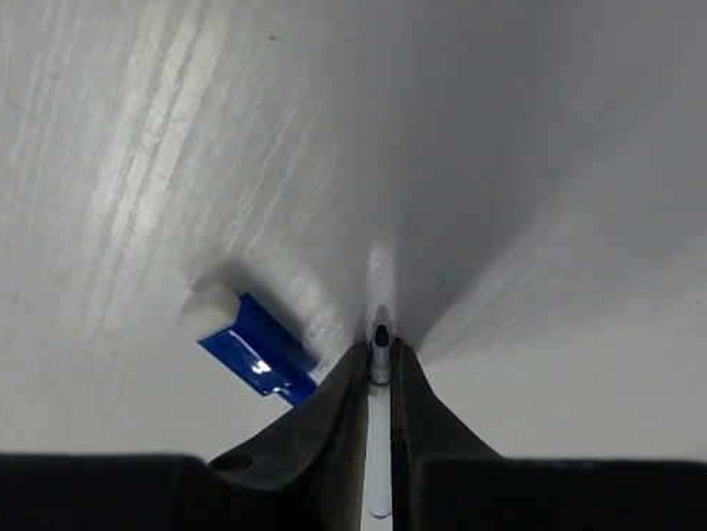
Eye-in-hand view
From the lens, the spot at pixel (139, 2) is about 9.8 cm away.
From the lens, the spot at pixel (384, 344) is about 14.5 cm away.
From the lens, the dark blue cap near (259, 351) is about 13.4 cm away.
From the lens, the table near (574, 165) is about 11.3 cm away.
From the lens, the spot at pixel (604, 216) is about 12.0 cm away.
